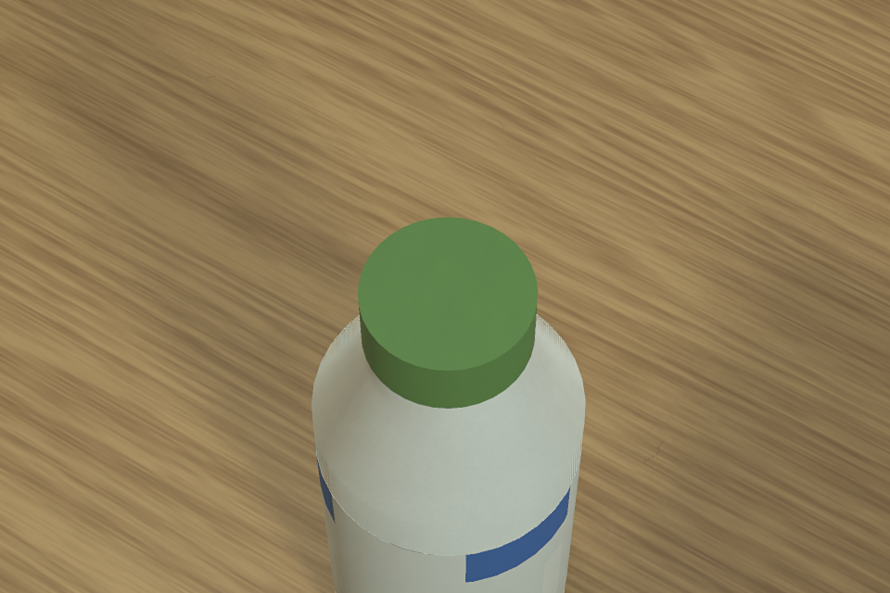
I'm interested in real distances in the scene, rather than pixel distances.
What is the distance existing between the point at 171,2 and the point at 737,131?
15.2cm

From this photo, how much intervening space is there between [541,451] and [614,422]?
111 millimetres

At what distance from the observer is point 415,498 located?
1.140 ft

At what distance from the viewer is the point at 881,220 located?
1.599ft

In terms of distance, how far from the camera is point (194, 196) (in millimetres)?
492

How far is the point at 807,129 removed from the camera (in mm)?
502

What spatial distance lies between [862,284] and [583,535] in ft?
0.314

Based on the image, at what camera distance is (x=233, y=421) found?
459mm

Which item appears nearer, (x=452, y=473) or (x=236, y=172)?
(x=452, y=473)

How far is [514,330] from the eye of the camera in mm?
326

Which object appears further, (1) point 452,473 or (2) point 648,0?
(2) point 648,0

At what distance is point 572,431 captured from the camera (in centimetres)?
35.6

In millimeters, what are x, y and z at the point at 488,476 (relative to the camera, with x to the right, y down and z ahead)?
(7, 31, 345)

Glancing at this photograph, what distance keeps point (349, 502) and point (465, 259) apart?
54 mm

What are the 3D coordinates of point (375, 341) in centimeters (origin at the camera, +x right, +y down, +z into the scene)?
(-1.1, 0.7, 32.6)

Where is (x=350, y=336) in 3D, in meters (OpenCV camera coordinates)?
(-0.017, 0.007, 0.354)

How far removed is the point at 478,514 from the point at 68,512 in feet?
0.440

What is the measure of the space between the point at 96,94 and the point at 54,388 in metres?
0.086

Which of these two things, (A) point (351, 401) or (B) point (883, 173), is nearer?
(A) point (351, 401)

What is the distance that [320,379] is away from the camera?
0.362 metres

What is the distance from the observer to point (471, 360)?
0.323 m
